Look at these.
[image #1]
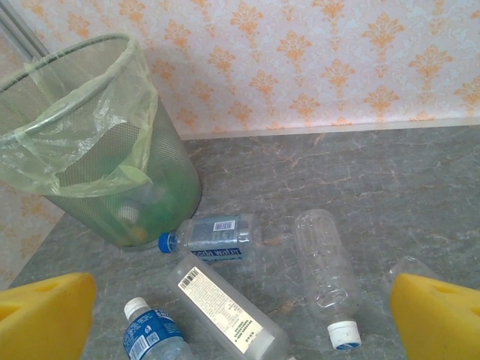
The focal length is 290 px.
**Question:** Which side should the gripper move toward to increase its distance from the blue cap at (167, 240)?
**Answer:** right

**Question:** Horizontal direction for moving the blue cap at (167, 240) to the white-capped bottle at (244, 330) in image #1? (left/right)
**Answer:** right

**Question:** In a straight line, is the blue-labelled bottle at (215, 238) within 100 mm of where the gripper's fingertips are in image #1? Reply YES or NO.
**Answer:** NO

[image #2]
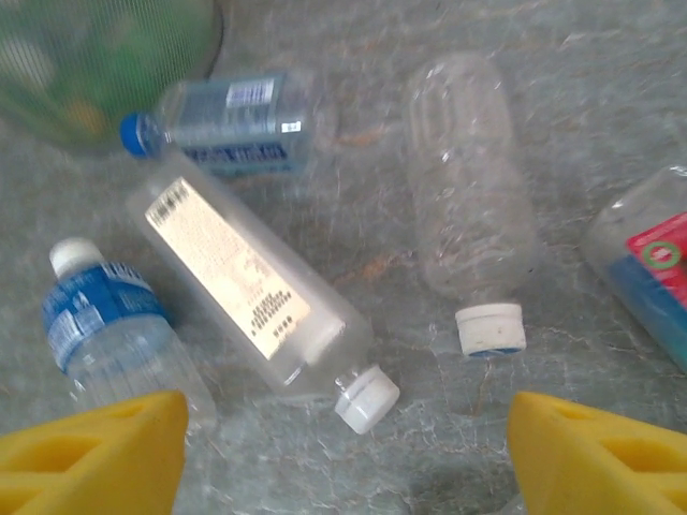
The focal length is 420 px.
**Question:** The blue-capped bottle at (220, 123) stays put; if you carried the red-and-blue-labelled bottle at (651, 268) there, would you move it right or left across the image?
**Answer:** left

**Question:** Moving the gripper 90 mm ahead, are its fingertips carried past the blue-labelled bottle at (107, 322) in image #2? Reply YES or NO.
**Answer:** NO

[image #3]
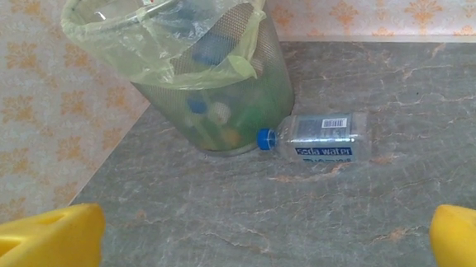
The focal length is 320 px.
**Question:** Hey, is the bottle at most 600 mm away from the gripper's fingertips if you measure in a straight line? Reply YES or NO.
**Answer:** YES

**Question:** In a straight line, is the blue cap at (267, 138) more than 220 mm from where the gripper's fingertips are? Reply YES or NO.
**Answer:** YES

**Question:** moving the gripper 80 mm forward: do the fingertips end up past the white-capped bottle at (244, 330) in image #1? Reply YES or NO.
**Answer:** NO

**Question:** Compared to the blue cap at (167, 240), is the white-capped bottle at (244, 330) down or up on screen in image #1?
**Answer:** down

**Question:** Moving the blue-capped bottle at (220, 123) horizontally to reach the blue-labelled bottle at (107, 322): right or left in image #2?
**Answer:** left

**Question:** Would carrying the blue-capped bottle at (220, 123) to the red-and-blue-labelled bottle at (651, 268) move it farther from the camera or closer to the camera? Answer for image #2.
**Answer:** closer

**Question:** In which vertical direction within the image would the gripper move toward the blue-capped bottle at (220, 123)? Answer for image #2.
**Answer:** up

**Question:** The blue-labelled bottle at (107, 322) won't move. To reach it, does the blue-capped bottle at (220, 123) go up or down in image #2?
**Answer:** down

